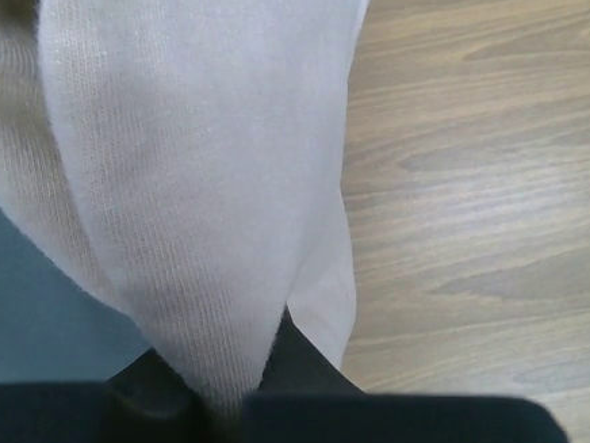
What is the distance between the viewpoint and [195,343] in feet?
0.256

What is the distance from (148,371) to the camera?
0.264 feet

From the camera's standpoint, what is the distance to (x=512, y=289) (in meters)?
0.390

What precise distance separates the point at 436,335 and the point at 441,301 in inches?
0.97

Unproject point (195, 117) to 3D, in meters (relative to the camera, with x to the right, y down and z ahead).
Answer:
(-0.015, -0.015, 0.077)

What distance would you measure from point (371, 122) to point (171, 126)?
32.2 cm

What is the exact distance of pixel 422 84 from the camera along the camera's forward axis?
15.17 inches

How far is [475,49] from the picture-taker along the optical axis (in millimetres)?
389

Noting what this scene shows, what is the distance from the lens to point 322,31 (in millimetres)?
136

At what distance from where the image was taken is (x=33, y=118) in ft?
0.237

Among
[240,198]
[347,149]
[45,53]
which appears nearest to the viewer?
[45,53]

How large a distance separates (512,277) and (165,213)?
1.193 ft

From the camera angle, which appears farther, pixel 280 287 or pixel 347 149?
pixel 347 149

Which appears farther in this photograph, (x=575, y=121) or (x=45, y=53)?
(x=575, y=121)

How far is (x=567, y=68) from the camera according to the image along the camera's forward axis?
15.53 inches

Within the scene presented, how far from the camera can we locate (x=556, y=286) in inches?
15.45

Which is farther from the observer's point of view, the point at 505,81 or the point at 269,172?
the point at 505,81

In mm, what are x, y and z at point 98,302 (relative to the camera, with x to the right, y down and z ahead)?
(-107, 44, 283)

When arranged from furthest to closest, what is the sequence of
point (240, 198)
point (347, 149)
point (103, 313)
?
point (347, 149) > point (103, 313) > point (240, 198)

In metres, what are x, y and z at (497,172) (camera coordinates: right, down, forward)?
(0.146, -0.035, 0.389)

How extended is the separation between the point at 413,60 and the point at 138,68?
1.134 feet

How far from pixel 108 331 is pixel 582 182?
342 mm

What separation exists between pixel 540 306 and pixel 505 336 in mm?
34
